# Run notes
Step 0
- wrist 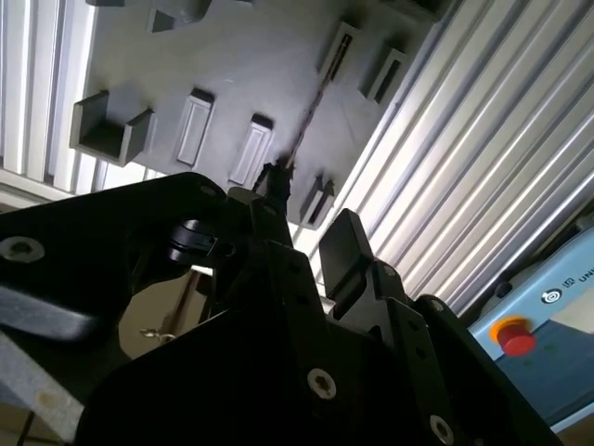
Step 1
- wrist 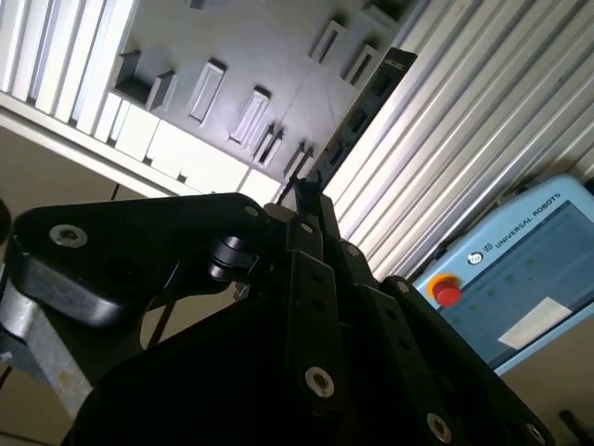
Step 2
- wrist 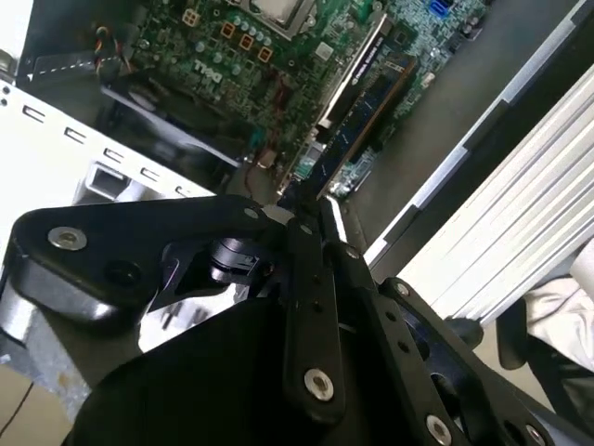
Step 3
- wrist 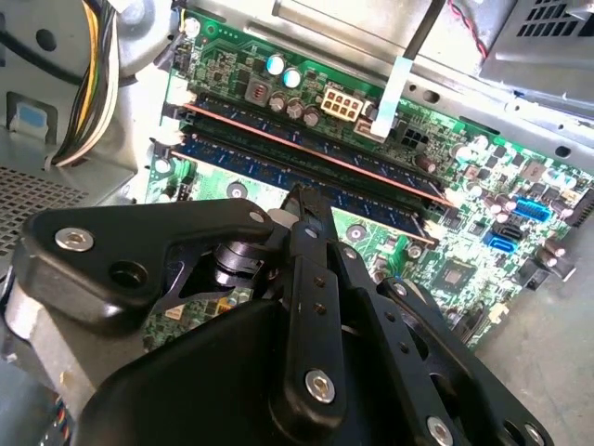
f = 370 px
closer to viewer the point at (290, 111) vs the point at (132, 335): point at (132, 335)
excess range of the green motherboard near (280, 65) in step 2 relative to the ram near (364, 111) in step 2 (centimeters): 18.2
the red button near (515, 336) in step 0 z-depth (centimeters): 32.2
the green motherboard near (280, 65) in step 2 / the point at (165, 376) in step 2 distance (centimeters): 32.0
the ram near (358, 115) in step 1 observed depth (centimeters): 15.2
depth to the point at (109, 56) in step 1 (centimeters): 33.8
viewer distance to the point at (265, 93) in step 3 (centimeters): 17.9
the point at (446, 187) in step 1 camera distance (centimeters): 40.7
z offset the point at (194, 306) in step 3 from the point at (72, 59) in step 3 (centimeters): 6.0
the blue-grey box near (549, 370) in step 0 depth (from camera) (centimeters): 38.5
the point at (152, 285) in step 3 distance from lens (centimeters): 6.9
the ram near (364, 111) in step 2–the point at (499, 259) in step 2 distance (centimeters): 39.2
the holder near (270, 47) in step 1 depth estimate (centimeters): 33.0
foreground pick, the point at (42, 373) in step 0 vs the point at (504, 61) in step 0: point at (42, 373) in step 0
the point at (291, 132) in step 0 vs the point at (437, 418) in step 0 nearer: point at (437, 418) in step 0
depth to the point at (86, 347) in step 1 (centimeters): 6.4
